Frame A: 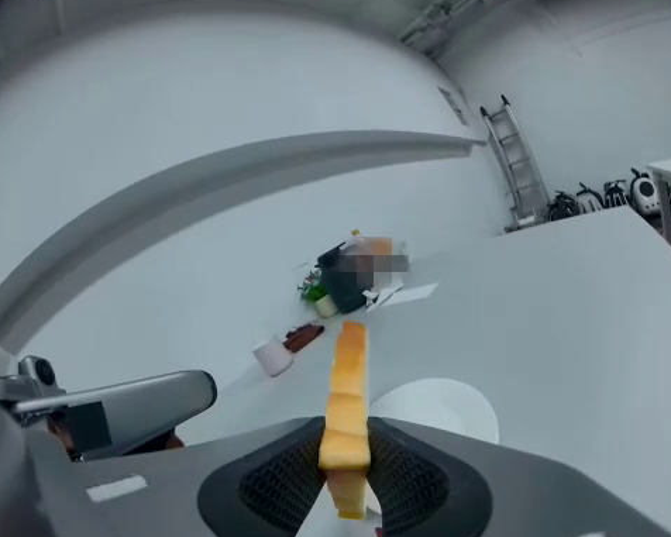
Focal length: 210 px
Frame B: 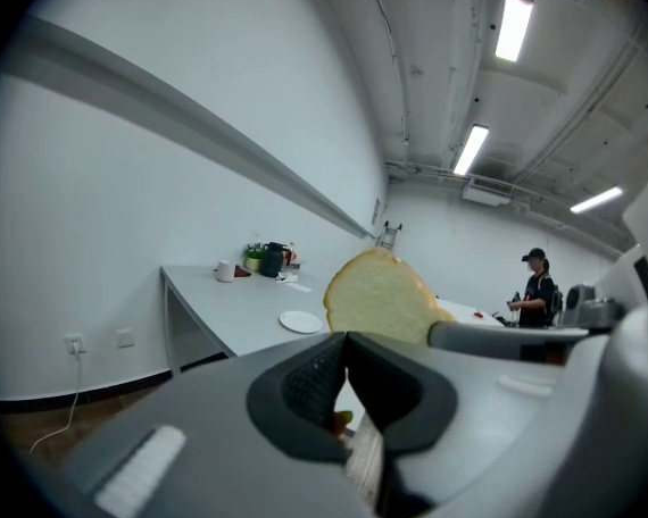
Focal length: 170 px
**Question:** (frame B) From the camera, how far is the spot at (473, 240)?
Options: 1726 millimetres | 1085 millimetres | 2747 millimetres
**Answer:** 2747 millimetres

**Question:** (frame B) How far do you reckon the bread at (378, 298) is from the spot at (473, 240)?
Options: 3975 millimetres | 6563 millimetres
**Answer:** 3975 millimetres

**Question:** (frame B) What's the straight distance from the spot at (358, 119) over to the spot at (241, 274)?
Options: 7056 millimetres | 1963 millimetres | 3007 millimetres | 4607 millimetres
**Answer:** 1963 millimetres

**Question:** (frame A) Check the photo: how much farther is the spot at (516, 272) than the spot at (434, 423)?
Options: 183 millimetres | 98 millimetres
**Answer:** 183 millimetres

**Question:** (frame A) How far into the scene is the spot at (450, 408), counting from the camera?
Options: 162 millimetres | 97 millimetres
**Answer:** 162 millimetres

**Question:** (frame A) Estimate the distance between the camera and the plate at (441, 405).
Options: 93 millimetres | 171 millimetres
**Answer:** 171 millimetres

